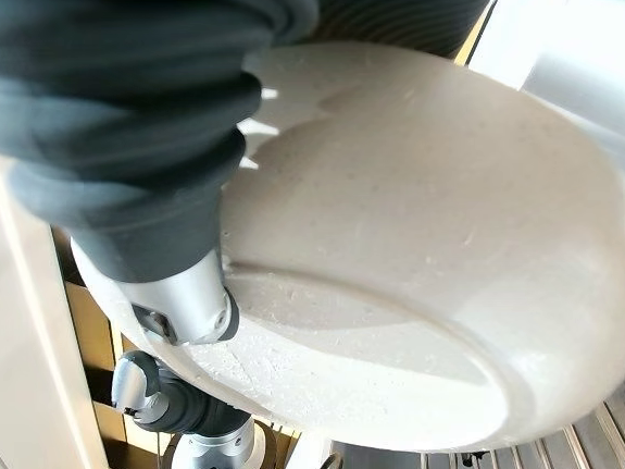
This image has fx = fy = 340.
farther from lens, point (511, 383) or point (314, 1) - point (511, 383)
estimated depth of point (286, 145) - 11 cm
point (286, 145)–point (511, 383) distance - 13 cm
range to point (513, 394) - 15 cm
